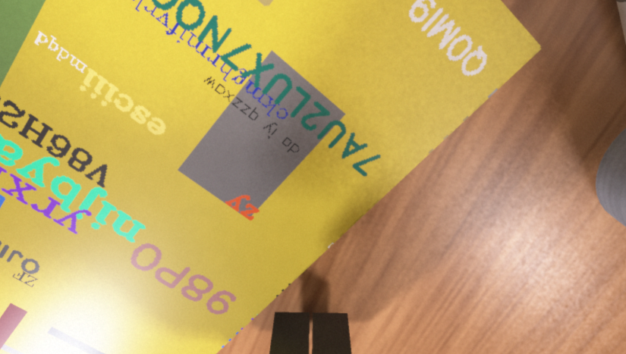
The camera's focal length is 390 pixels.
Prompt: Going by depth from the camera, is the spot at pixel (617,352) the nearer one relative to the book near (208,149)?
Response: No.

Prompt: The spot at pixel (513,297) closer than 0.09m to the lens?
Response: No.

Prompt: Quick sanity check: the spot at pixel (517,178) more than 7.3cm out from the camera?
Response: Yes.

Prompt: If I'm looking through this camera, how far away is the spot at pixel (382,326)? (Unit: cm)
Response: 15.1cm.

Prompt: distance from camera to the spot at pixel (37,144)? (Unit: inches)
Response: 4.1in.

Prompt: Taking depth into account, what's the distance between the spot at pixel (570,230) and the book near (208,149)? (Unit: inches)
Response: 4.7in.

